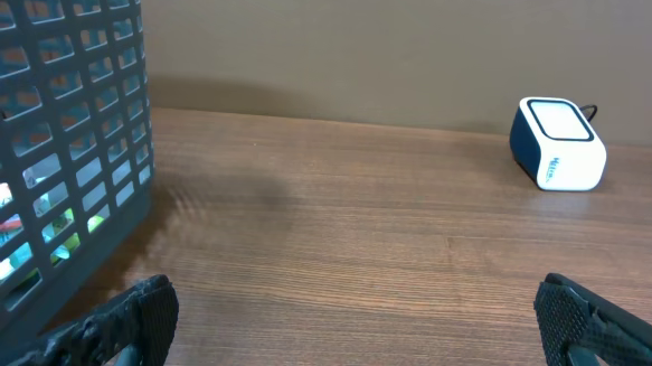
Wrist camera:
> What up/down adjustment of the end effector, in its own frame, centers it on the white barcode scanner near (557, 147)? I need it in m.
0.106 m down.
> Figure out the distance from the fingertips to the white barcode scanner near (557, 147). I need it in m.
Around 0.438 m.
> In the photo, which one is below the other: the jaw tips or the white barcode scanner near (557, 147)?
The jaw tips.
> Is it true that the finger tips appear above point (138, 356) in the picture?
Yes.
